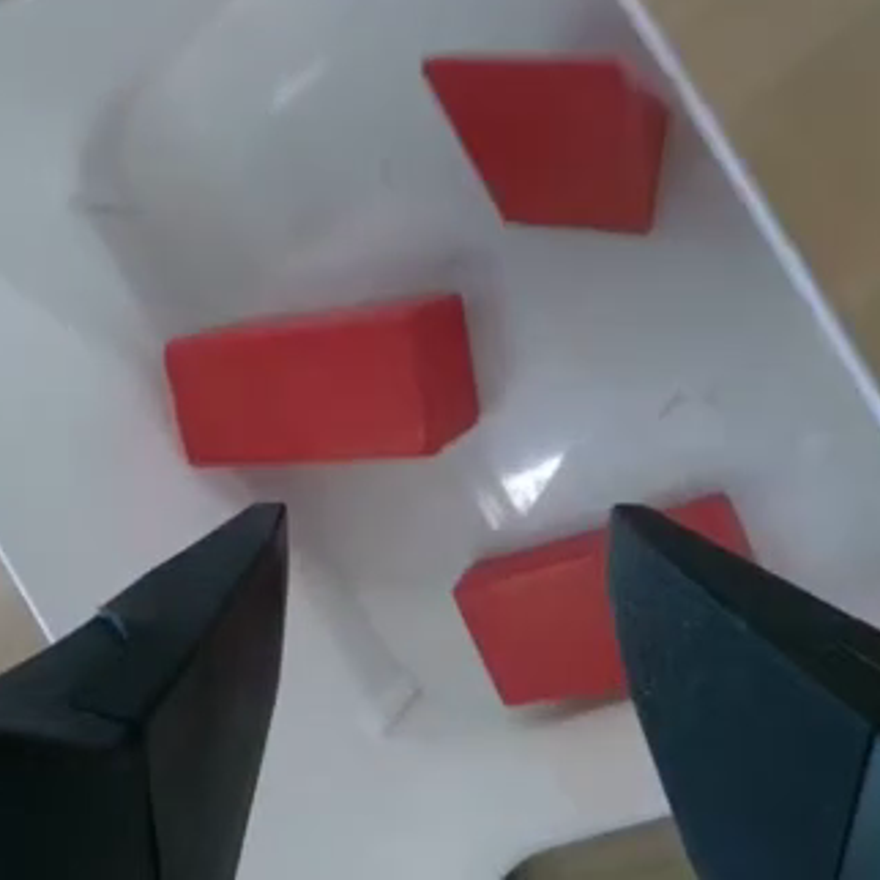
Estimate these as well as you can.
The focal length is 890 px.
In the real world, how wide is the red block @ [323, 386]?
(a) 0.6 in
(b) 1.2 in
b
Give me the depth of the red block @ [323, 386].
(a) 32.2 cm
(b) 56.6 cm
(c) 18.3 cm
c
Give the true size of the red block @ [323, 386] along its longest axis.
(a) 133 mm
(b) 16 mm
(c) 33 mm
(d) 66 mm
d
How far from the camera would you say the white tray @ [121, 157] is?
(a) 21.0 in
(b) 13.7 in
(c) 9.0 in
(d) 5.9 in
c
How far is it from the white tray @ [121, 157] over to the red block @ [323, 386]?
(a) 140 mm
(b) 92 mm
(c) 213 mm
b
